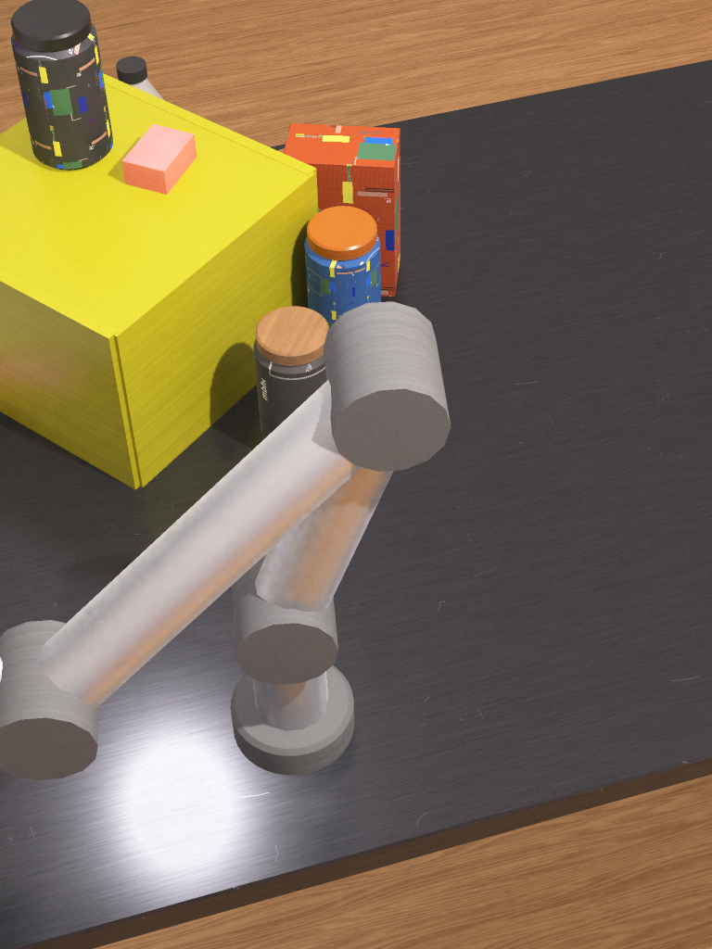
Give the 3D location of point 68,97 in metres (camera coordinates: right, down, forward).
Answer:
(-0.252, -0.330, 1.463)

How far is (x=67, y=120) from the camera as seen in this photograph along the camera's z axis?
58.24 inches

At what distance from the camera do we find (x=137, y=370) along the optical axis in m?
1.420

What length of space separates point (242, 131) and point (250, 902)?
7.658 feet

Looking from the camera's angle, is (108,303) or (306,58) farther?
(306,58)

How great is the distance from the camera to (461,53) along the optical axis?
11.561ft

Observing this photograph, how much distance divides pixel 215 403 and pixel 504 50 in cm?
219.0

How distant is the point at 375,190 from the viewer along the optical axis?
1.581m

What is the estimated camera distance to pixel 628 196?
1778 millimetres

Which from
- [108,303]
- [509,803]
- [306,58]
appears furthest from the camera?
[306,58]

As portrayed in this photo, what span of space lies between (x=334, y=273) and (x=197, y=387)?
16.1 cm

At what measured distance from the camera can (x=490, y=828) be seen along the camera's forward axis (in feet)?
4.209

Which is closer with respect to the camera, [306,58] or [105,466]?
[105,466]

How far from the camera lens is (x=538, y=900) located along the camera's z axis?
219.4 cm

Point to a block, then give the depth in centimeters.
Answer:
[159, 158], 149.1 centimeters

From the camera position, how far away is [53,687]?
1.096 meters

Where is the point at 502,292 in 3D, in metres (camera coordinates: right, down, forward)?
(0.147, -0.183, 1.678)

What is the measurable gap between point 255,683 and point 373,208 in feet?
1.756
